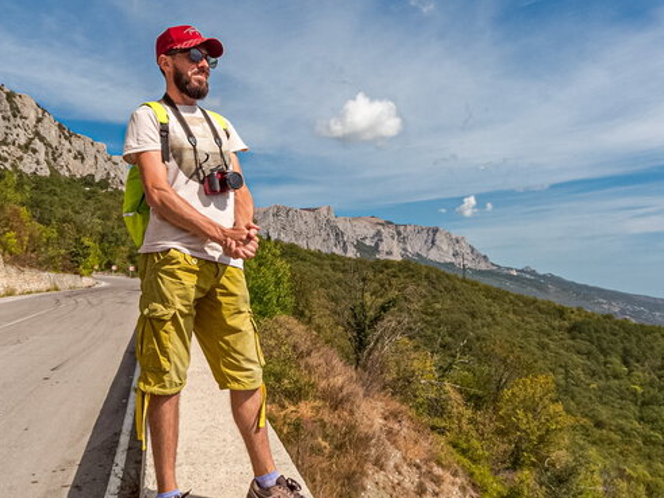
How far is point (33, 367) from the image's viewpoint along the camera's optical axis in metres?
9.62

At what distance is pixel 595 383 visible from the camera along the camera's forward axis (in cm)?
3173

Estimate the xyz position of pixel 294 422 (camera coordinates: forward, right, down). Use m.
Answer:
(5.37, -0.26, 1.67)

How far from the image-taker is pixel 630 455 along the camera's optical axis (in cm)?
2205

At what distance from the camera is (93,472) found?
5.06m

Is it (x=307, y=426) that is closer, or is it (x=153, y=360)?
(x=153, y=360)

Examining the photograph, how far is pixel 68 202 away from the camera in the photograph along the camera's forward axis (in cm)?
6556

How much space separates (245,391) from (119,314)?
1581cm

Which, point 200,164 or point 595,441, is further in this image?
point 595,441

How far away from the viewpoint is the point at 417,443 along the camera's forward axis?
7.84 meters

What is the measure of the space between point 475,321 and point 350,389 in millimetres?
27648

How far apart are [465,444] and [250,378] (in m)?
7.91

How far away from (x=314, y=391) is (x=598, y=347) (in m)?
38.0

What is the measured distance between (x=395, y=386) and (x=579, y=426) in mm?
16450

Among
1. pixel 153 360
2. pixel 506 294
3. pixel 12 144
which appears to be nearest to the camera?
pixel 153 360

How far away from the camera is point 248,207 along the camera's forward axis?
3.29 m

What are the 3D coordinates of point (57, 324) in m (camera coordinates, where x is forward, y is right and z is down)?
(15.40, -6.12, 1.98)

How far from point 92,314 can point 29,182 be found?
6239 cm

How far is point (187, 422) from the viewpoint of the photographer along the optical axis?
5088mm

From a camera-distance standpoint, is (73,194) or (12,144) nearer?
(73,194)

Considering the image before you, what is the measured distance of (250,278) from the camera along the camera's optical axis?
1068 centimetres

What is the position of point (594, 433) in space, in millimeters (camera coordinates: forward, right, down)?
(23191, 12398, 8674)

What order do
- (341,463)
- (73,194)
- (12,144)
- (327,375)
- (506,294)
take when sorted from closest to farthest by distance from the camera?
(341,463)
(327,375)
(506,294)
(73,194)
(12,144)
